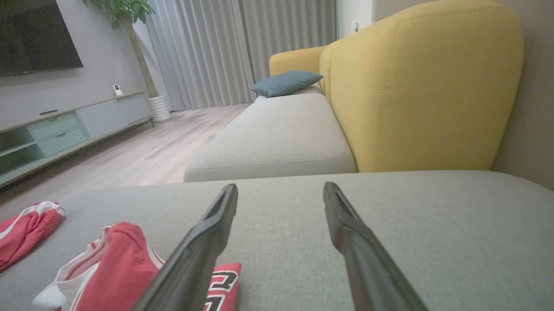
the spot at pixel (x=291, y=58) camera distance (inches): 103.3
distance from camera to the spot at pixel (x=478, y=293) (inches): 7.9
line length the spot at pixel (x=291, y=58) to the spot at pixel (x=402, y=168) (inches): 99.6
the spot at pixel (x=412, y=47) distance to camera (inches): 16.5
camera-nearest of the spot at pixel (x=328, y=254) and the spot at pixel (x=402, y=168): spot at pixel (x=328, y=254)
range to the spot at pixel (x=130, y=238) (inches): 8.0
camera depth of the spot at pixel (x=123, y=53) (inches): 114.2
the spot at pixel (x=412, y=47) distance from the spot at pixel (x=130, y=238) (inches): 22.2
